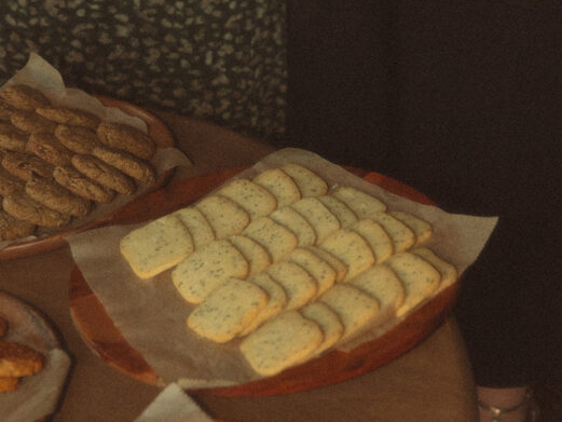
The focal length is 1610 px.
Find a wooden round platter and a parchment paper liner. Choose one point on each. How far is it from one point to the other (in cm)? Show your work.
Wooden round platter: pixel (269, 385), depth ≈ 123.8 cm
Parchment paper liner: pixel (169, 311), depth ≈ 129.6 cm
Difference across the image ≈ 9.6 cm
Depth difference = 129.6 − 123.8 = 5.8 cm
Distance = √(difference across the image² + depth difference²) = √(9.6² + 5.8²) = 11.2 cm
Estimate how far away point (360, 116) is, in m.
1.962
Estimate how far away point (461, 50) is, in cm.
185.1
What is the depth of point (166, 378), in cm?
123.1
